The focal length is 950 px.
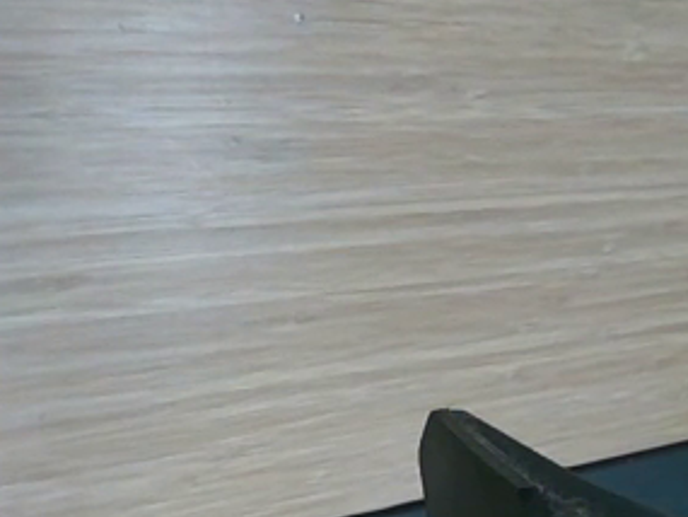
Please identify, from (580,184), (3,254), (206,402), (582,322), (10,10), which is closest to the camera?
(10,10)

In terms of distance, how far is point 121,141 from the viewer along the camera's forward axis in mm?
283

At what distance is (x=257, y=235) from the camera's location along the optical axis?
0.320 m

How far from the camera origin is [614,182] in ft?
1.333

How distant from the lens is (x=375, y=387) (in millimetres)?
374

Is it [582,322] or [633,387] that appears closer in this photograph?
[582,322]

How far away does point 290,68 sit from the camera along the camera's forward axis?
30.7cm

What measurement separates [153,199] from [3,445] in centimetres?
9.4

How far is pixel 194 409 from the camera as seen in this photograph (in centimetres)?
33.0

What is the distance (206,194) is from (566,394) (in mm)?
211

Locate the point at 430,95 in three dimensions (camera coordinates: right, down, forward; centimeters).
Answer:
(2.9, -5.6, 34.1)

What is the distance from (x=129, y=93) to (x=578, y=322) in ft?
0.759

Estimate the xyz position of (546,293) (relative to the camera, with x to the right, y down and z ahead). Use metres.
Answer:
(0.082, 0.015, 0.407)

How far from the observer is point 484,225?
14.79 inches

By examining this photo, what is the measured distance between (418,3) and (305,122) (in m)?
0.055

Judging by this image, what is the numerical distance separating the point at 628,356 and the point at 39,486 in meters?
0.273

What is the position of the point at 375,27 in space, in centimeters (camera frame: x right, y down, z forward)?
(0.9, -7.5, 31.9)

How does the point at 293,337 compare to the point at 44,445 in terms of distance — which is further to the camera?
the point at 293,337

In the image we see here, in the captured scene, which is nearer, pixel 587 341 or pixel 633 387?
pixel 587 341

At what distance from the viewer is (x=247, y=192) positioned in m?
0.313

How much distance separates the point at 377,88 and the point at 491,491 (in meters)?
0.228

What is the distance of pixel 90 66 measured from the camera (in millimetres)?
270

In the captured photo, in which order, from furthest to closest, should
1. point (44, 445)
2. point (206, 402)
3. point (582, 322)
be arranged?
1. point (582, 322)
2. point (206, 402)
3. point (44, 445)
